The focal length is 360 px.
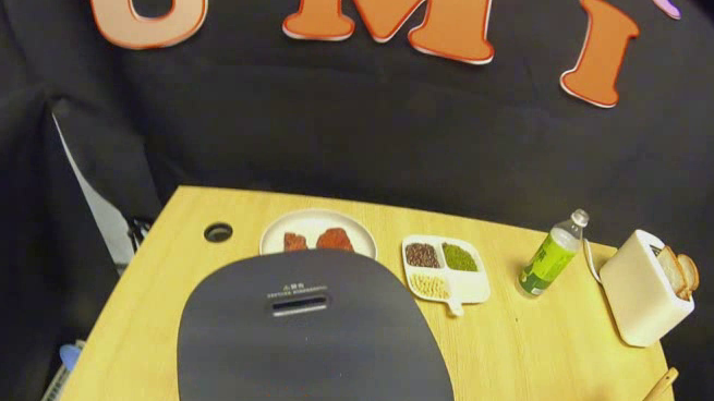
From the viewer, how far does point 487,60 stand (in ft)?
1.751

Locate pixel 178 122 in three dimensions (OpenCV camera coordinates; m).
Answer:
(-0.366, -0.206, 0.661)

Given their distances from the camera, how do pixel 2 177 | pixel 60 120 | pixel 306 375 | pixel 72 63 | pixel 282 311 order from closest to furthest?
pixel 306 375 → pixel 282 311 → pixel 2 177 → pixel 72 63 → pixel 60 120

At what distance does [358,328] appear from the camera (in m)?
0.258

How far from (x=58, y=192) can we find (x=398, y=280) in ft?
3.172

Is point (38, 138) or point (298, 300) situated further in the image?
point (38, 138)

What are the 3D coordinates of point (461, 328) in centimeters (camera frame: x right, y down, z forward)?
(17.3, 21.7, 49.8)

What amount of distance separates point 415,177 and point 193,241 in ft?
1.546

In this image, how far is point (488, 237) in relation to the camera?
727 millimetres

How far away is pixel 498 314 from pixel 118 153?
3.266ft

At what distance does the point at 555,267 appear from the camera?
20.48 inches

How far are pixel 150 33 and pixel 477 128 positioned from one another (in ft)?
2.106

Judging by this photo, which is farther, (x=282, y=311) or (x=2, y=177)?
(x=2, y=177)

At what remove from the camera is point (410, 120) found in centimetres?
63.7

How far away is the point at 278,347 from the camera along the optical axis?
0.231 metres

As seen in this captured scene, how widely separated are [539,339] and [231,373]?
52.3 centimetres

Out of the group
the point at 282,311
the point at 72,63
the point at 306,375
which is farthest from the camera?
the point at 72,63

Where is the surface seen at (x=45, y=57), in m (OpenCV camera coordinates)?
(-0.681, -0.455, 0.512)

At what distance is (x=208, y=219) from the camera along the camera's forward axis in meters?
0.649

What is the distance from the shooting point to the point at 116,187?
87.0 cm

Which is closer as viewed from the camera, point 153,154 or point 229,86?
point 229,86

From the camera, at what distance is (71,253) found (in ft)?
2.631

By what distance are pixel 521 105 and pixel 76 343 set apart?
144.5 centimetres
